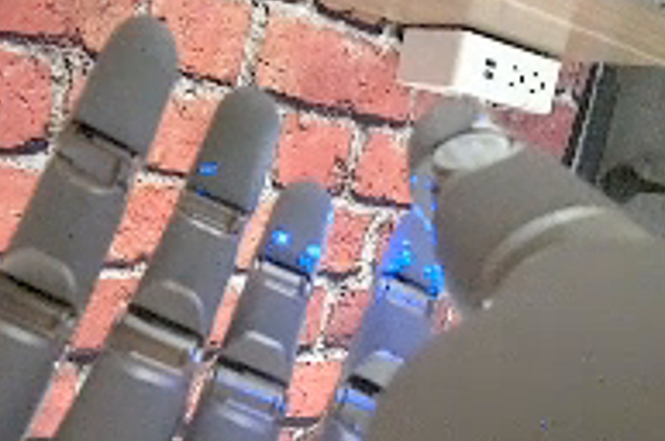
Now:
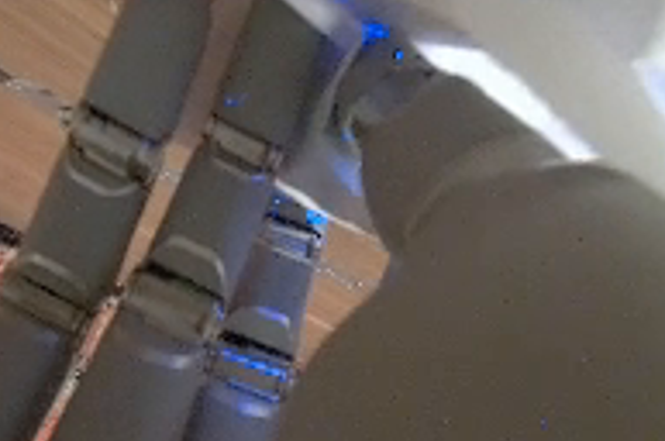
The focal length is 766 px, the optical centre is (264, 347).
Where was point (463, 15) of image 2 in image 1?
out of view
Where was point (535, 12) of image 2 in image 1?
out of view
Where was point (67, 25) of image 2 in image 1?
out of view
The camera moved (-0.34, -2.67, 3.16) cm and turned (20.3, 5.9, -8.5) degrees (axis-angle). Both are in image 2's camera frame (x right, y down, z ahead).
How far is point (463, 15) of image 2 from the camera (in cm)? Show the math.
Match in image 1: out of view, so can't triangulate
Depth ≈ 10.2 cm
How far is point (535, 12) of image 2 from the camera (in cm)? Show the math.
Match in image 1: out of view, so can't triangulate
Depth ≈ 10.5 cm
